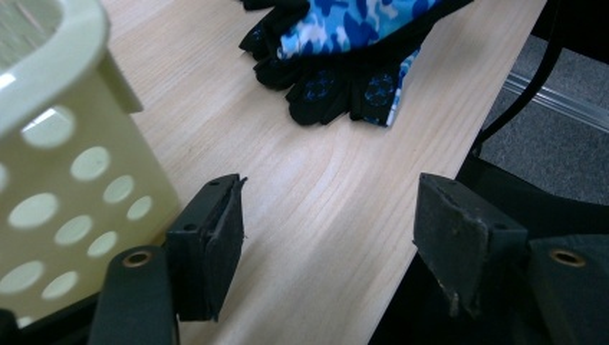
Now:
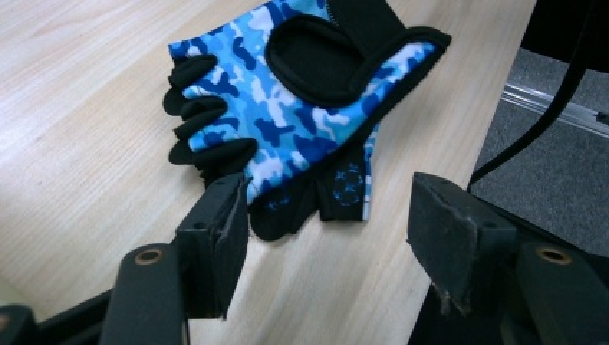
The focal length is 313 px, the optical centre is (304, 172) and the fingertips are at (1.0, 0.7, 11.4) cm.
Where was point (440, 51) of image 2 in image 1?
out of view
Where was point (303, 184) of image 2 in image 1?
[340, 85]
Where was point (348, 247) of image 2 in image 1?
[370, 146]
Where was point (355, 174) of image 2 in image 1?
[387, 84]
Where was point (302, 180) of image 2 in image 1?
[339, 82]
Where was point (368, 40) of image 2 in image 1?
out of view
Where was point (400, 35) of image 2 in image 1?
out of view
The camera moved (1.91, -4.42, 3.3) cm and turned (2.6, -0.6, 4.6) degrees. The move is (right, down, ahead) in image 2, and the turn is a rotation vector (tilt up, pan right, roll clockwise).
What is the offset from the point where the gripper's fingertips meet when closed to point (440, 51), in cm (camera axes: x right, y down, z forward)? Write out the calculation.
In image 1: out of view, so can't triangulate
Depth ≈ 13.0 cm
Right of the camera = (x - centre x) * depth / focal length = (440 - 304) * 13.0 / 313 = 5.6 cm
Down from the camera = (y - centre y) * depth / focal length = (51 - 172) * 13.0 / 313 = -5.0 cm
Offset = (right, down, depth) - fingertips = (5.6, -5.0, 13.0) - (1.0, 0.7, 11.4) = (4.6, -5.7, 1.6) cm
Between the fingers? no
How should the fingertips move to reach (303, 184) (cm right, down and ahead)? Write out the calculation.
In image 1: (340, 85)
Lens distortion: small
Without the rotation = (340, 85) rotated by (-2.6, 0.6, -4.6) degrees = (336, 97)
Shift in y = 97 - 184 = -87 px
Pixels from centre = 97 - 172 = -75 px
Depth = (focal length * move down - pixels from centre * move ahead) / shift = (313 * (-4.42) - (-75) * 3.3) / (-87) = (-1383.46 - (-247.5)) / (-87) = -1135.96 / (-87) = 13.1 cm
Right of the camera = (x - centre x) * depth / focal length = (303 - 304) * 13.1 / 313 = 0.0 cm
Down from the camera = (y - centre y) * depth / focal length = (184 - 172) * 13.1 / 313 = 0.5 cm
Offset = (right, down, depth) - fingertips = (0.0, 0.5, 13.1) - (1.0, 0.7, 11.4) = (-1.0, -0.2, 1.7) cm
Between the fingers? no
